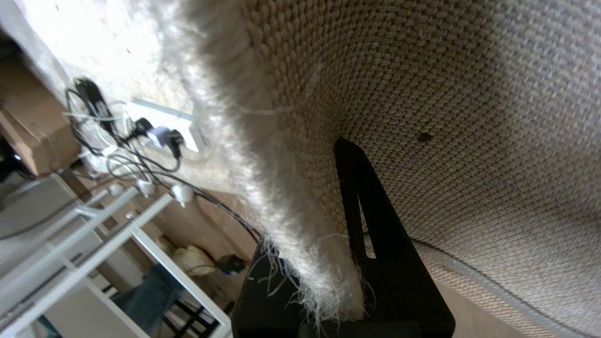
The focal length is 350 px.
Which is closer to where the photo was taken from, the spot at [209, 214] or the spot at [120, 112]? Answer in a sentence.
Comparing the spot at [209, 214] and the spot at [120, 112], the smaller distance from the camera belongs to the spot at [120, 112].
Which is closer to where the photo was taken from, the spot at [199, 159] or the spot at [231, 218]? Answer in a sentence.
Comparing the spot at [199, 159] and the spot at [231, 218], the smaller distance from the camera belongs to the spot at [199, 159].
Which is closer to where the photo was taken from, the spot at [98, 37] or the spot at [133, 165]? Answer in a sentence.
Comparing the spot at [98, 37] and the spot at [133, 165], the smaller distance from the camera belongs to the spot at [98, 37].
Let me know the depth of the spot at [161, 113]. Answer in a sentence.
From where the picture was taken, the spot at [161, 113] is about 0.606 m away.
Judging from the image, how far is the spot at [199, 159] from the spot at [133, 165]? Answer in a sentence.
The straight-line distance between the spot at [199, 159] and the spot at [133, 165] is 0.328 m.
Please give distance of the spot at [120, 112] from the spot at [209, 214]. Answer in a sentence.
In the real scene, the spot at [120, 112] and the spot at [209, 214] are separated by 0.323 m, point to point.
